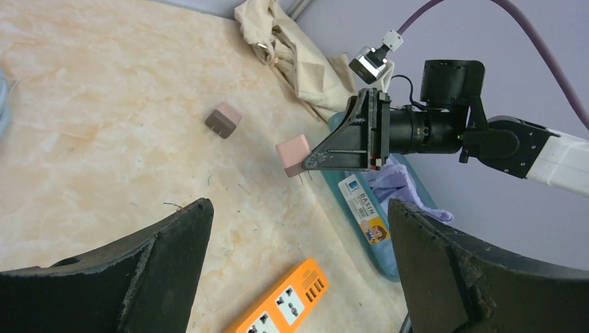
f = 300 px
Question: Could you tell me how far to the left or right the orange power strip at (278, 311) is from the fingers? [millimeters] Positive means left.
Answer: +23

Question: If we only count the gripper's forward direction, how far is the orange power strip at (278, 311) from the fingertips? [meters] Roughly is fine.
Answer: 0.01

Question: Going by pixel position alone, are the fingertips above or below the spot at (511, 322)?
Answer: above

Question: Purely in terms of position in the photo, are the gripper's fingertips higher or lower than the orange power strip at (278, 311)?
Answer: higher

